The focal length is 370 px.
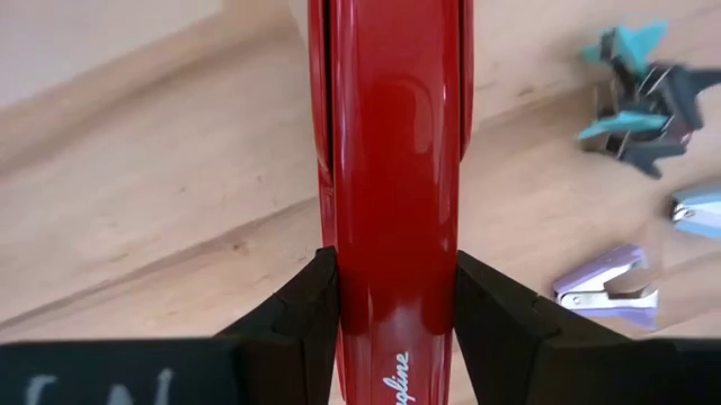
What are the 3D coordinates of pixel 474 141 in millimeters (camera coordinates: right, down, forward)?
(57, -33, 187)

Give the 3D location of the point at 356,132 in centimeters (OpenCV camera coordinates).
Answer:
(-0.2, -1.7, 8.3)

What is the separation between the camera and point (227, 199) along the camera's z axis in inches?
7.25

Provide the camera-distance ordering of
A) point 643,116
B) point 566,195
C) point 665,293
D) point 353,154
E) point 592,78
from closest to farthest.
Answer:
point 353,154 → point 643,116 → point 592,78 → point 566,195 → point 665,293

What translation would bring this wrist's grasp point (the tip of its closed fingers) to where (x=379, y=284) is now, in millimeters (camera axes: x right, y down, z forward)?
(-6, 0, -19)

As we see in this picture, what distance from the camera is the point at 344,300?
0.306ft

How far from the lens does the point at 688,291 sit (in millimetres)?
243

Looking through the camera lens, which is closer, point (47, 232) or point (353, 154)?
point (353, 154)

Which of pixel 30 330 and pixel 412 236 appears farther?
pixel 30 330

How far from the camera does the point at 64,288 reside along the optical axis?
7.60 inches

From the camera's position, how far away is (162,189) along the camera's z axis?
0.587 feet

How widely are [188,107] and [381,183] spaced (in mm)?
123

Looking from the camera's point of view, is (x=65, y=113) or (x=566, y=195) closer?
(x=65, y=113)

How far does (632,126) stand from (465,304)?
0.437 feet

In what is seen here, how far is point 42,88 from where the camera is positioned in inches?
6.15

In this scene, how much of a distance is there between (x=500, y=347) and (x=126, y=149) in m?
0.18

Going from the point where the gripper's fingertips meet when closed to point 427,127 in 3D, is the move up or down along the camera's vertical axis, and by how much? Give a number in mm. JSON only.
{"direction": "up", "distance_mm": 37}

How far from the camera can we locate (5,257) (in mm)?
183

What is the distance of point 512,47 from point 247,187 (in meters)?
0.14

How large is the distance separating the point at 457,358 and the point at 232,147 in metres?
0.19

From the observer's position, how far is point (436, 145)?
84 millimetres

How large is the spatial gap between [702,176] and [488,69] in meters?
0.15

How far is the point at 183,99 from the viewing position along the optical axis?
0.16 m

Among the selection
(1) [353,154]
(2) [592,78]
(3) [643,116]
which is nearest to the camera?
(1) [353,154]

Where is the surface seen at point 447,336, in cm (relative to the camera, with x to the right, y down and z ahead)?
(2.2, 3.5, 9.6)

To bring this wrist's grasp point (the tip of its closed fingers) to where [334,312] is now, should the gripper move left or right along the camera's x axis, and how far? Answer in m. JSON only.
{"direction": "left", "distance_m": 0.017}

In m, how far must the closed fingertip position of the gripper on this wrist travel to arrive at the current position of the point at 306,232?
0.10
